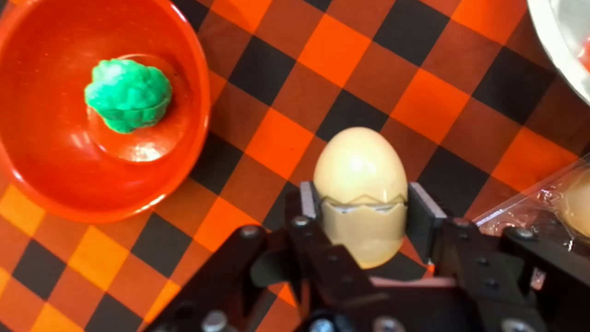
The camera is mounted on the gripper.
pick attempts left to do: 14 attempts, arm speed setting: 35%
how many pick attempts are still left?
14 attempts

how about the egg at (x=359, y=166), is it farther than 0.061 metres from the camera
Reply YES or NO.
YES

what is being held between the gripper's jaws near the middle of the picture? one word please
egg

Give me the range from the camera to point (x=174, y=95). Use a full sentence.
Measured from the camera, point (x=174, y=95) is 0.273 metres away.

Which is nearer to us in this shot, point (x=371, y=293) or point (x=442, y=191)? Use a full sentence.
In the depth comparison of point (x=371, y=293) and point (x=442, y=191), the closer one is point (x=371, y=293).

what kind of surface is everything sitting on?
an orange and black checkered cloth

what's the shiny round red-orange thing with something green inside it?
it's a plastic bowl.

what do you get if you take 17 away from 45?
28

